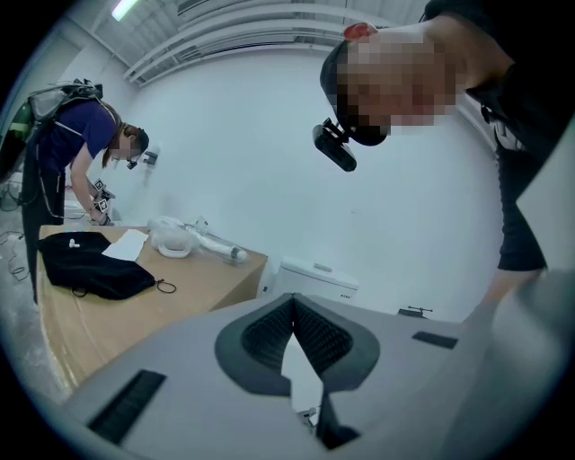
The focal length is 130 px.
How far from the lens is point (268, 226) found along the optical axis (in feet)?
2.510

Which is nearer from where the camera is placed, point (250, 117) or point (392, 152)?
point (392, 152)

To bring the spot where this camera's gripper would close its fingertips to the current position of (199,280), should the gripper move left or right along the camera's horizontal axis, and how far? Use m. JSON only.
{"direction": "left", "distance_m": 0.272}

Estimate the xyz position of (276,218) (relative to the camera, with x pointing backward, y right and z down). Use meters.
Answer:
(-0.763, -0.075, -0.056)

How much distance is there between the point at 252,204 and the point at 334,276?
0.588 m

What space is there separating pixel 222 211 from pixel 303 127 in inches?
29.81

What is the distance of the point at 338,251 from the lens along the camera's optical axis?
733 millimetres

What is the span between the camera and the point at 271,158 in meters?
0.775

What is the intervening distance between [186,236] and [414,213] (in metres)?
1.230

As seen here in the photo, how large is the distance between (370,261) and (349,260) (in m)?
0.132

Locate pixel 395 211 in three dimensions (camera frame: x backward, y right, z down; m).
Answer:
(-0.708, 0.655, -0.105)

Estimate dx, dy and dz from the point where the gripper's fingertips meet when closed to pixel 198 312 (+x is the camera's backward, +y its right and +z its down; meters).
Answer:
(-0.116, -0.200, 0.123)

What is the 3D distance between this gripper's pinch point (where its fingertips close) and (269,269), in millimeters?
685

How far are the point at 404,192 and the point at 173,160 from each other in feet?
5.663

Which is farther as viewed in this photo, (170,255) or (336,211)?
(336,211)

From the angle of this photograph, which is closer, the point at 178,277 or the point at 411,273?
the point at 178,277

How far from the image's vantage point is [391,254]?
2.316 feet

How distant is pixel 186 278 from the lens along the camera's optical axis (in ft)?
1.053

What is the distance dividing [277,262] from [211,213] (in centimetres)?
52.0

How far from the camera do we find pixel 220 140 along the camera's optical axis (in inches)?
31.87

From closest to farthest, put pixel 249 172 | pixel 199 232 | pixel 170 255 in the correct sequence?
pixel 170 255 < pixel 199 232 < pixel 249 172

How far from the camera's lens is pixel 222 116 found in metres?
0.818

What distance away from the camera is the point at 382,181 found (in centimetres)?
71.8

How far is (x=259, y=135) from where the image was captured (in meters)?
0.787

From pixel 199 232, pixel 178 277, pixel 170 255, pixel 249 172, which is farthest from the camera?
pixel 249 172

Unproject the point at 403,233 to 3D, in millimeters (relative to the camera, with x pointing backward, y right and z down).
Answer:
(-700, 715, 29)

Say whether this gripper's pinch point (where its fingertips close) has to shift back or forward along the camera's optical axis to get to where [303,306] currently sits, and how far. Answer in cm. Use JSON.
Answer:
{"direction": "back", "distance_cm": 2.0}
